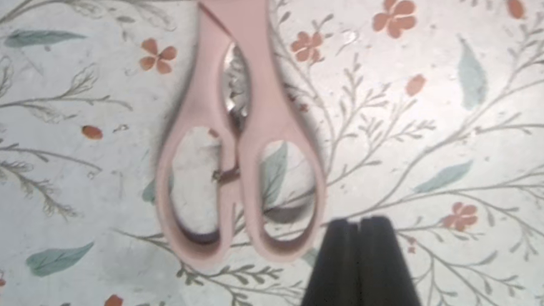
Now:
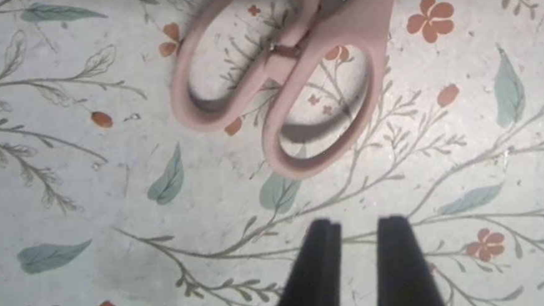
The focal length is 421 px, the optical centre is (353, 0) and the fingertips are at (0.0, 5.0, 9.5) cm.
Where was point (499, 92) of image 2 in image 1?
[463, 79]
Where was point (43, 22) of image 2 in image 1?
[26, 47]
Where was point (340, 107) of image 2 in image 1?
[316, 103]
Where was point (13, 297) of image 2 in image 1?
[26, 299]
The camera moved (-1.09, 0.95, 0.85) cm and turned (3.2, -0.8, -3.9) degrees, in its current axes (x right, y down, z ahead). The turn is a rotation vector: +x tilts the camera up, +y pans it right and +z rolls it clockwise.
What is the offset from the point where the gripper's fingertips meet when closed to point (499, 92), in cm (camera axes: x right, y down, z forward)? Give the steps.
Same point in image 1: (463, 79)
Lens distortion: small
With the camera's turn undone = (463, 79) rotated by (-3.2, 0.8, 3.9) degrees = (464, 112)
Parallax in x = 464 - 499 = -35 px
Pixels from centre = 464 - 353 = 111 px
Depth = (focal length * move right - pixels from centre * move ahead) / parallax = (421 * (-1.09) - 111 * 0.85) / (-35) = (-458.89 - 94.35) / (-35) = -553.24 / (-35) = 15.8 cm
Right of the camera: about 5.5 cm
Down from the camera: about 3.2 cm
Offset = (right, down, depth) - fingertips = (5.5, 3.2, 15.8) - (0.0, 5.0, 9.5) = (5.5, -1.8, 6.3) cm
Between the fingers? no
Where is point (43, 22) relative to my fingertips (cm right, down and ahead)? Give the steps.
Same point in image 1: (26, 47)
Lens distortion: small, but non-square pixels can throw off triangulation
Estimated depth: about 15.0 cm
Right of the camera = (x - centre x) * depth / focal length = (43 - 353) * 15.0 / 421 = -11.0 cm
Down from the camera = (y - centre y) * depth / focal length = (22 - 0) * 15.0 / 421 = 0.8 cm
Offset = (right, down, depth) - fingertips = (-11.0, 0.8, 15.0) - (0.0, 5.0, 9.5) = (-11.0, -4.2, 5.5) cm
Between the fingers? no
